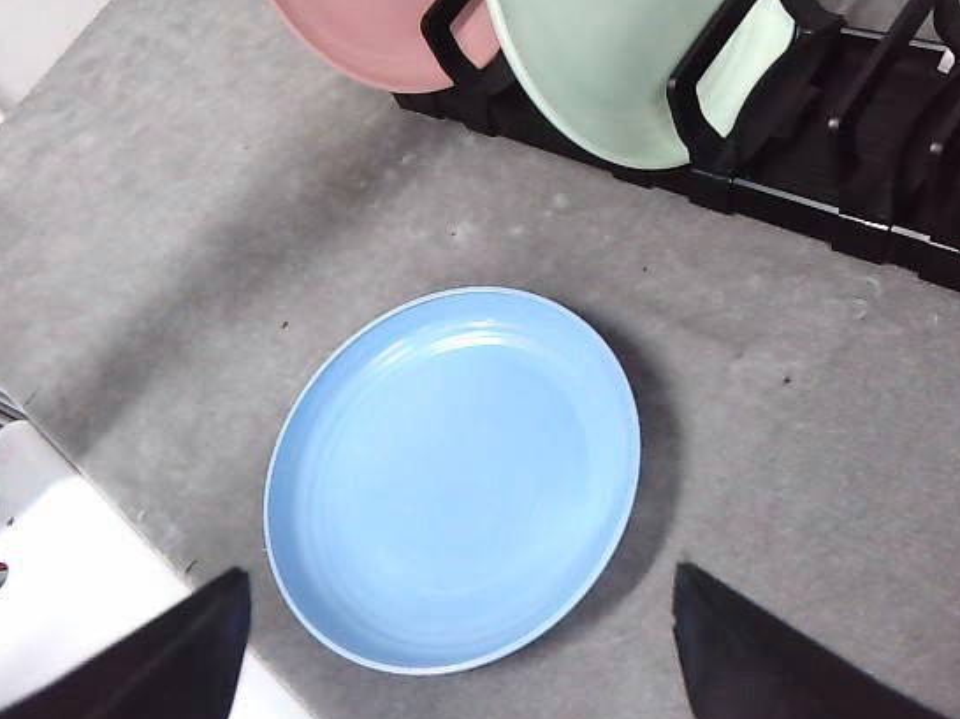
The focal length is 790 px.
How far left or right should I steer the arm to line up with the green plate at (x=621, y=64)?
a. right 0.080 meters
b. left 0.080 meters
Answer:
a.
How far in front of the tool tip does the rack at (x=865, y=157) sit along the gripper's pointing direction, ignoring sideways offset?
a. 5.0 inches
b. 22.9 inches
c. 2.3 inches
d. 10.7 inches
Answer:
d.
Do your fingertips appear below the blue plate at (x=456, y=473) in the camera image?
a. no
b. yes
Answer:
b.
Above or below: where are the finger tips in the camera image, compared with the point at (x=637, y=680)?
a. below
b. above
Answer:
b.
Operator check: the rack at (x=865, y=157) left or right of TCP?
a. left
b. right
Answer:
b.
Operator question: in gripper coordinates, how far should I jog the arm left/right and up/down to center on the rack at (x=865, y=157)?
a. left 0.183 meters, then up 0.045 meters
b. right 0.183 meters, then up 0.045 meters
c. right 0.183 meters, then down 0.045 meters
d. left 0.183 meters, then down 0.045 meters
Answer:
b.
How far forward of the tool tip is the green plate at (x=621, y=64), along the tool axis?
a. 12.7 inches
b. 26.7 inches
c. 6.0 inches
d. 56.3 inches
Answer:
a.
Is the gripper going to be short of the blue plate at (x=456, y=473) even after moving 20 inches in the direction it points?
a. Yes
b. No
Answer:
b.
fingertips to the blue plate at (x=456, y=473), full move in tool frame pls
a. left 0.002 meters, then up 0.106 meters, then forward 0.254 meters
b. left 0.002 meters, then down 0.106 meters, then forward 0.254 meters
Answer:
b.
